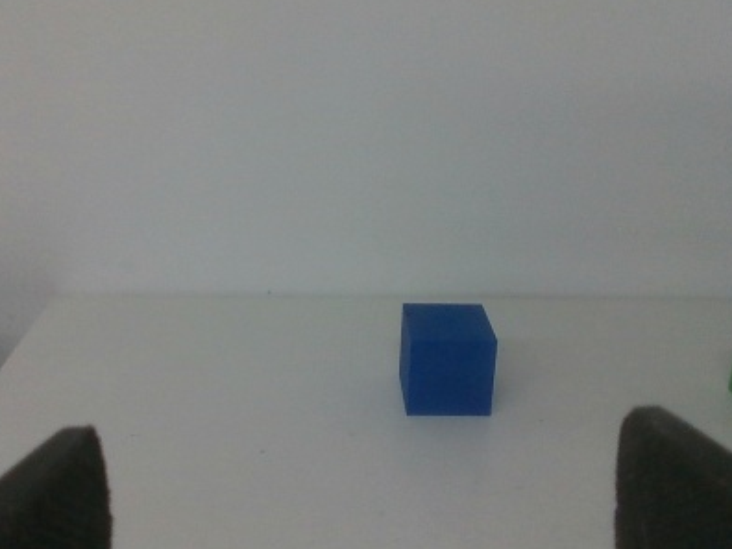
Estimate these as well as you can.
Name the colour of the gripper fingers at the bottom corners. Dark grey or black
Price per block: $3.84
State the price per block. The price per block is $3.84.
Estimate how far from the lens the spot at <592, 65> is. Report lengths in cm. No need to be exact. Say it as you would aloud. sixty centimetres
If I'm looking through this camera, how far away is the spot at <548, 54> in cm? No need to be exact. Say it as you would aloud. fifty-nine centimetres
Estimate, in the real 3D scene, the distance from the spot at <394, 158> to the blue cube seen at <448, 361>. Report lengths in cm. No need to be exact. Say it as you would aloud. nineteen centimetres
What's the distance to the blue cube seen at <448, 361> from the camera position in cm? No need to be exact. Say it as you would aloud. forty-nine centimetres
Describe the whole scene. A blue cube sits on a plain white surface in front of a pale wall. Two dark gripper fingers show at the lower left and lower right corners. A sliver of something green is just visible at the right edge.
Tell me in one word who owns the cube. Unknown
